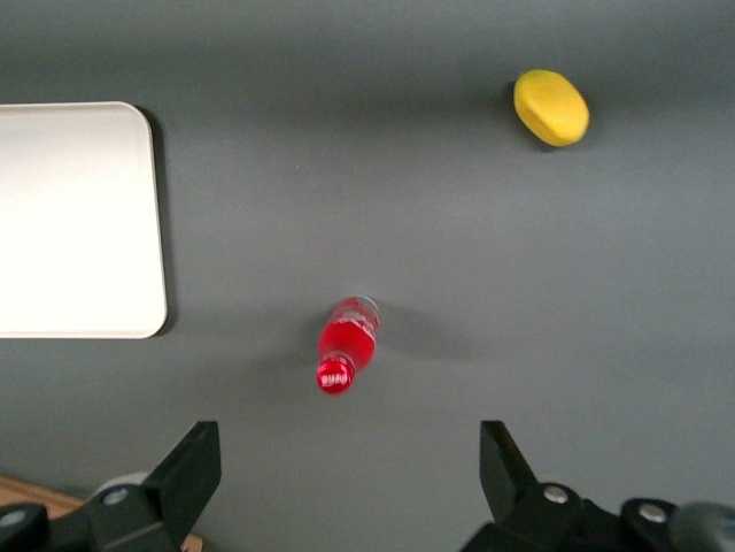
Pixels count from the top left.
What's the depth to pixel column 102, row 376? 52.7 cm
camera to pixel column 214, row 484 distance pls 13.5 cm
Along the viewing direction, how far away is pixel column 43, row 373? 52.9 cm
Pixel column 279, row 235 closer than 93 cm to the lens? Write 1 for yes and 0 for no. 1
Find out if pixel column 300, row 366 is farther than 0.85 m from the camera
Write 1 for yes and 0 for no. 0
